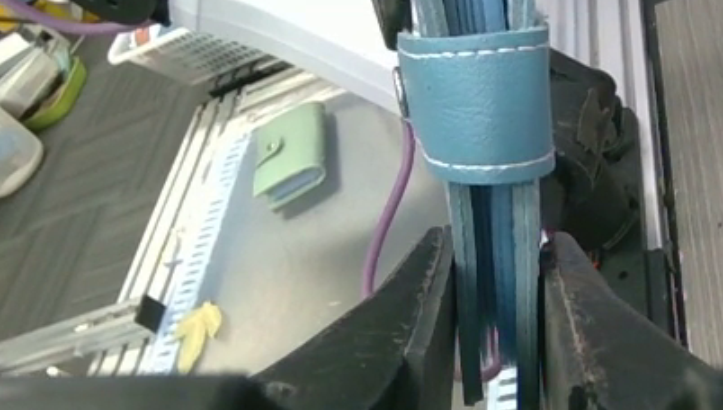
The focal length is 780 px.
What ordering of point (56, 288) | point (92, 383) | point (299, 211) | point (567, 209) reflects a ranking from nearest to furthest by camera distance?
point (92, 383) → point (567, 209) → point (299, 211) → point (56, 288)

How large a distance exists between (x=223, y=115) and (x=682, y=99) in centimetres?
58.4

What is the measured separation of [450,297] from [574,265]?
20 mm

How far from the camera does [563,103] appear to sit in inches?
17.44

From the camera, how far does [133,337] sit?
806 millimetres

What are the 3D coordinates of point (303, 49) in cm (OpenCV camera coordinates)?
(-3.1, -8.7, 44.3)

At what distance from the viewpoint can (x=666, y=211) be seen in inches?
20.25

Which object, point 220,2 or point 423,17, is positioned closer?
point 423,17

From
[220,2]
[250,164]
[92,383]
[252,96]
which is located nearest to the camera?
[92,383]

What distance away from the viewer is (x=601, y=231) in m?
0.493

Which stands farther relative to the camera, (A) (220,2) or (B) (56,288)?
(B) (56,288)

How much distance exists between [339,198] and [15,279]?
2569 millimetres

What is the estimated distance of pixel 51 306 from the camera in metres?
2.722

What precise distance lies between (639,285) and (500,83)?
416 millimetres

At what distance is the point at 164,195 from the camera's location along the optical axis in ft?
3.128

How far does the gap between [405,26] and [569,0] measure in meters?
0.601

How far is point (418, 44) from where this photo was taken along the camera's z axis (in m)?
0.111

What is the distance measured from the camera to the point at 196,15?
438mm

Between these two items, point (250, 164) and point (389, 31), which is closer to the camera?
point (389, 31)

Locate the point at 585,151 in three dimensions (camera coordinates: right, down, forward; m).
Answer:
(0.129, -0.030, 0.436)

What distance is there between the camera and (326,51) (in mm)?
436

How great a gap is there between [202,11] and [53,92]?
359.2 cm

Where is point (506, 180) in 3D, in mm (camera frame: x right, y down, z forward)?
(22, -4, 114)
